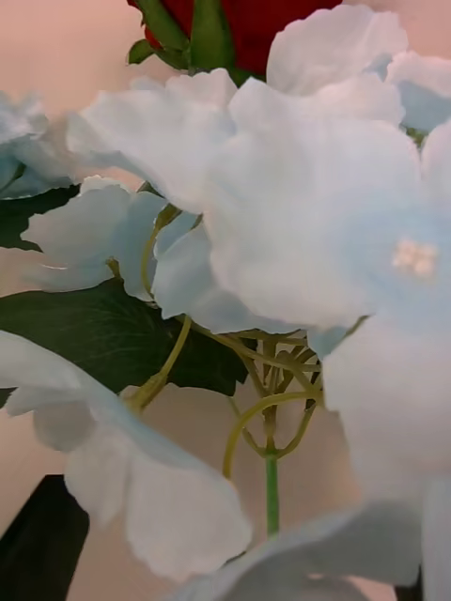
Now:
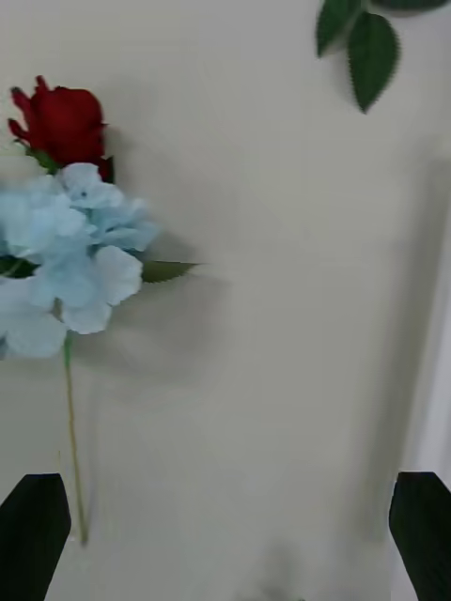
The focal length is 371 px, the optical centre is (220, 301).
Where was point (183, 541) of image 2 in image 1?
out of view
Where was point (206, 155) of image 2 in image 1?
out of view
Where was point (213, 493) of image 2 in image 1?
out of view
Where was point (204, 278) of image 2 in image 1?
out of view
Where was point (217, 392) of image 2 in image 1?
out of view
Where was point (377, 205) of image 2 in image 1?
out of view
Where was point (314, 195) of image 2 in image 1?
out of view
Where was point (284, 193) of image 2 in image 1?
out of view
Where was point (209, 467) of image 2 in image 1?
out of view
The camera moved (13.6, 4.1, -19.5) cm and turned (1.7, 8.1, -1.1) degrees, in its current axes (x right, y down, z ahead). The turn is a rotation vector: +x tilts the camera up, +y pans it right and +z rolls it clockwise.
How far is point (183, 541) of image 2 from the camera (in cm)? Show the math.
Match in image 1: out of view, so can't triangulate
Depth by eye ≈ 29.9 cm
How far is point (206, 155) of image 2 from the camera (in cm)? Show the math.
Match in image 1: out of view, so can't triangulate
Depth by eye ≈ 32.3 cm
